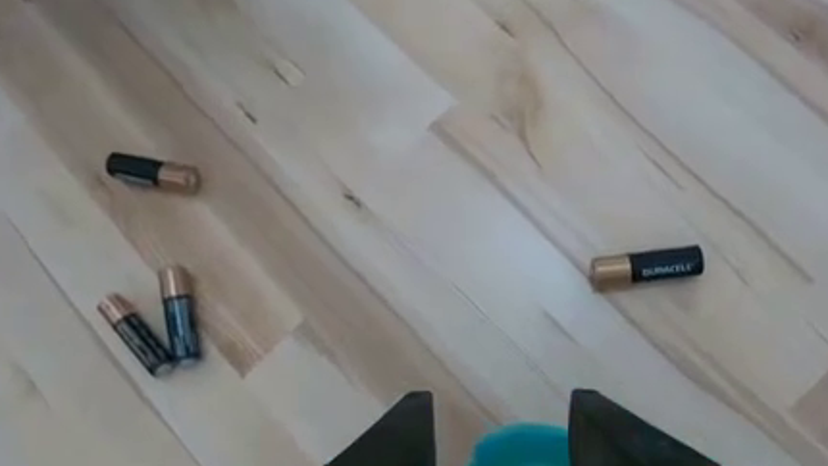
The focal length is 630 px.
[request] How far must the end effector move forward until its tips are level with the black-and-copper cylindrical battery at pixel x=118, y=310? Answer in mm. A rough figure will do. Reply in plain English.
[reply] To be level with the black-and-copper cylindrical battery at pixel x=118, y=310, the gripper must still advance 203 millimeters.
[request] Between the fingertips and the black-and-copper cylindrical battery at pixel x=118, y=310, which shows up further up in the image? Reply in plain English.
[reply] In the image, the black-and-copper cylindrical battery at pixel x=118, y=310 appears further up.
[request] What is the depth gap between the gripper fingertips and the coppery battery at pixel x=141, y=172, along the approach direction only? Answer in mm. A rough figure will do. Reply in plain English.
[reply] The forward offset of the coppery battery at pixel x=141, y=172 from the gripper's fingertips along the approach axis is 236 millimeters.
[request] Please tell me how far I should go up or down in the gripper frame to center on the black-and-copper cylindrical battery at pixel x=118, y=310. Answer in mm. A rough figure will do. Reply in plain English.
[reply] The TCP, moving up or down in gripper coordinates to center on the black-and-copper cylindrical battery at pixel x=118, y=310, needs to go 54 millimeters down.
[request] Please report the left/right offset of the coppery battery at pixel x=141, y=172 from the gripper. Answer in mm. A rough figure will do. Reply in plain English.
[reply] Seen from the wrist camera, the coppery battery at pixel x=141, y=172 is offset from the fingertips by 167 millimeters left.
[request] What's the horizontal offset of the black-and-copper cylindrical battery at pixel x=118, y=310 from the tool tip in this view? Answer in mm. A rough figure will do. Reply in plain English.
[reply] For the fingers to line up with the black-and-copper cylindrical battery at pixel x=118, y=310, the hand should shift 175 millimeters left.
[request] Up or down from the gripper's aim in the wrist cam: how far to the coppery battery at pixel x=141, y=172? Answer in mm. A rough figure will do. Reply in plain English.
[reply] The end-effector-frame vertical offset from the gripper line to the coppery battery at pixel x=141, y=172 comes out to 12 millimeters up.
